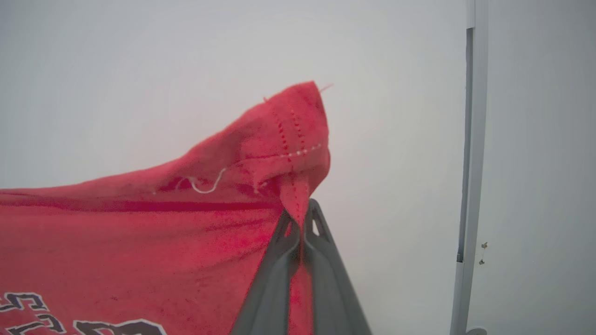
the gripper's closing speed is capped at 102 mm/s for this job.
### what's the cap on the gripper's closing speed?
102 mm/s

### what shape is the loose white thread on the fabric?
it's a small curved hook, a bit like a u.

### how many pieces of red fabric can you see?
there's one piece of red fabric.

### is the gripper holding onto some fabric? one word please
yes

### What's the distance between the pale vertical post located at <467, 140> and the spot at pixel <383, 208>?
0.16 m

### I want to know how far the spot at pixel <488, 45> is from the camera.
0.32 m

